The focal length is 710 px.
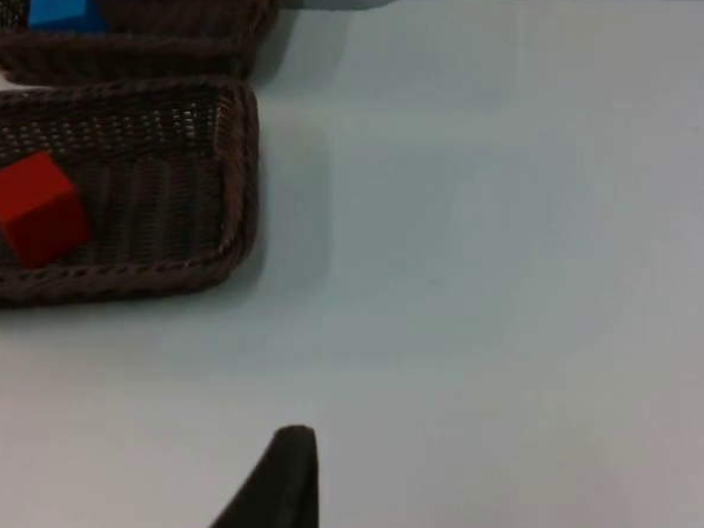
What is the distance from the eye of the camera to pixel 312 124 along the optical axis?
607mm

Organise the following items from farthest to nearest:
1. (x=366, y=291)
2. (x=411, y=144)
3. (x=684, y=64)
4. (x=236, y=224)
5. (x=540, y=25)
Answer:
(x=540, y=25) → (x=684, y=64) → (x=411, y=144) → (x=366, y=291) → (x=236, y=224)

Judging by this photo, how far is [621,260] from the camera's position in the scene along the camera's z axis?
494 mm

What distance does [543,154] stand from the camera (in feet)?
1.865

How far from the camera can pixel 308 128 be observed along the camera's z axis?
0.604 m

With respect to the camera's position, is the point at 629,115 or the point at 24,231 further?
the point at 629,115

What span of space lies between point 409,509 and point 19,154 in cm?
40.2

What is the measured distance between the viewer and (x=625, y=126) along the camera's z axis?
0.585 metres

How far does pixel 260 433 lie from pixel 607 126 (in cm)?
37.4

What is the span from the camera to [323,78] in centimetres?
64.8

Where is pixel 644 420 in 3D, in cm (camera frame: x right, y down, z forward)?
(16.8, 9.0, 41.5)

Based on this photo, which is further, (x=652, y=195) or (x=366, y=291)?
(x=652, y=195)

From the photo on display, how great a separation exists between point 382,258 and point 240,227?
0.110 metres

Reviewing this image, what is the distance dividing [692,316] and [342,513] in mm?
255

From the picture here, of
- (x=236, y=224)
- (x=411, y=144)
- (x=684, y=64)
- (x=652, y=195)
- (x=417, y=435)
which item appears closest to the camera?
(x=417, y=435)

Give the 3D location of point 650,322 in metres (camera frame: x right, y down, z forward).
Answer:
(0.190, 0.038, 0.459)

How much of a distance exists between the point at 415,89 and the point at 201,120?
192 millimetres

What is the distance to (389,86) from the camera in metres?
0.636

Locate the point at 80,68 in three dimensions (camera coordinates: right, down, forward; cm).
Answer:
(-23.2, -16.7, 62.0)

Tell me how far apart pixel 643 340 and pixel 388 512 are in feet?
0.639

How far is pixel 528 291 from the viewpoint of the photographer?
1.576ft

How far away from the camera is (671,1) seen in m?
0.702

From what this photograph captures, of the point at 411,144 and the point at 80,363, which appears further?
the point at 411,144
